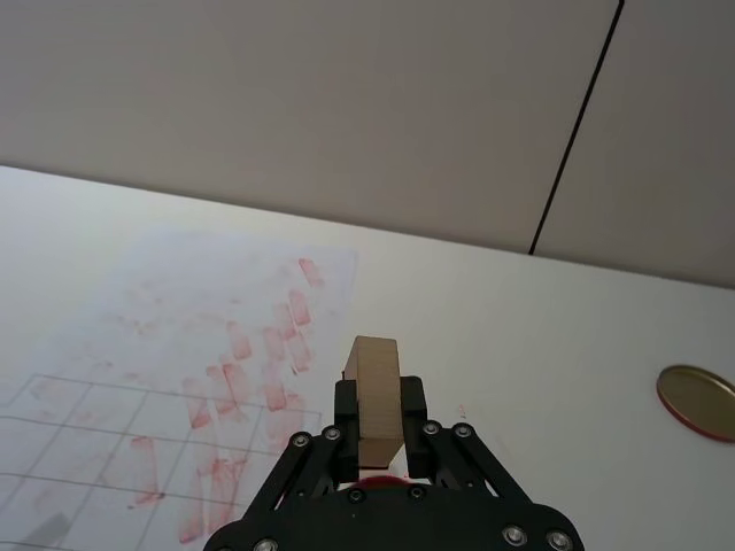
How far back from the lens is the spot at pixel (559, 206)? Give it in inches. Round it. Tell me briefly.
17 inches or so.
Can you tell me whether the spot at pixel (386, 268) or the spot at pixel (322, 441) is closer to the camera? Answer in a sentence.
The spot at pixel (322, 441) is nearer.
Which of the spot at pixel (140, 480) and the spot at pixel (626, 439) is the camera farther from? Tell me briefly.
the spot at pixel (626, 439)
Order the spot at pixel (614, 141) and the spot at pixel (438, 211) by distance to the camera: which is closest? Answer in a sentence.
The spot at pixel (614, 141) is closer.
